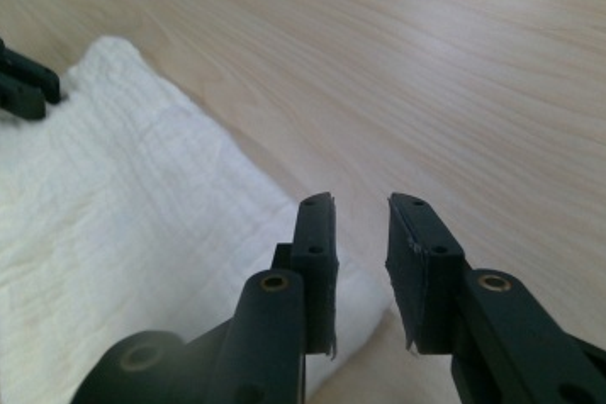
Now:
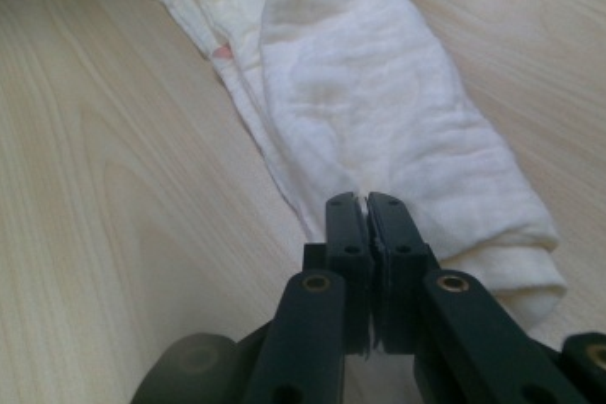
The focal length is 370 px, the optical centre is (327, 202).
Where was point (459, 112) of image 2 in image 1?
hidden
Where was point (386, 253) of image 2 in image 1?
on the gripper
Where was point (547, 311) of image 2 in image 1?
out of view
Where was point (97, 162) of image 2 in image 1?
out of view
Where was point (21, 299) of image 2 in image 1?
out of view
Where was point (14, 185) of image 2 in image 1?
out of view
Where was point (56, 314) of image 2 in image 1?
out of view
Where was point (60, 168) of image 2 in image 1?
out of view
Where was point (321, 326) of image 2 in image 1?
on the gripper
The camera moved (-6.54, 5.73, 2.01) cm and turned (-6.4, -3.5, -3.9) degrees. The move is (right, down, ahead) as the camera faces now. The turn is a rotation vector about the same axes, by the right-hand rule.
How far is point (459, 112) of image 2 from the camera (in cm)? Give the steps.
Same point in image 1: hidden, so can't triangulate
Estimated depth ≈ 10.2 cm
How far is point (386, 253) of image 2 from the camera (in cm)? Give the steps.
Same point in image 1: it moves with the camera, so can't triangulate
Estimated depth ≈ 7.5 cm
